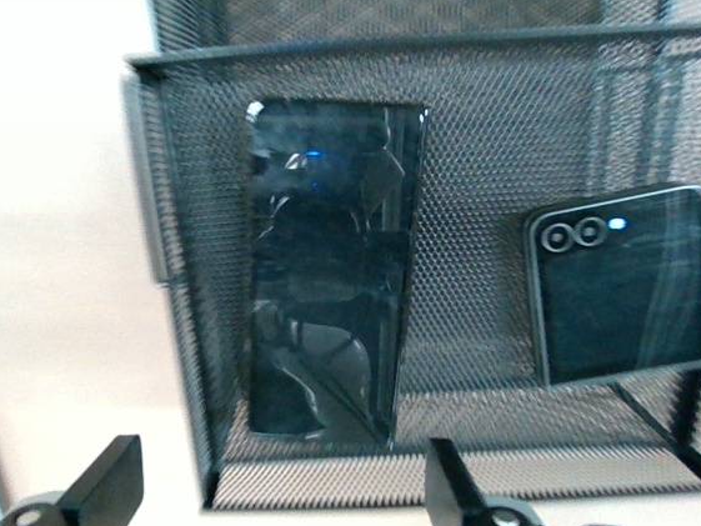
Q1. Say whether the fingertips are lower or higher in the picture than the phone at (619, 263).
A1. lower

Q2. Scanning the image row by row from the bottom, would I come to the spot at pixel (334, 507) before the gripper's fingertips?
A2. yes

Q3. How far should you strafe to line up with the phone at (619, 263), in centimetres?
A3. right by 13.7 cm

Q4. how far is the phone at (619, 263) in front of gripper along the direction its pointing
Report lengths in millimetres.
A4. 44 mm

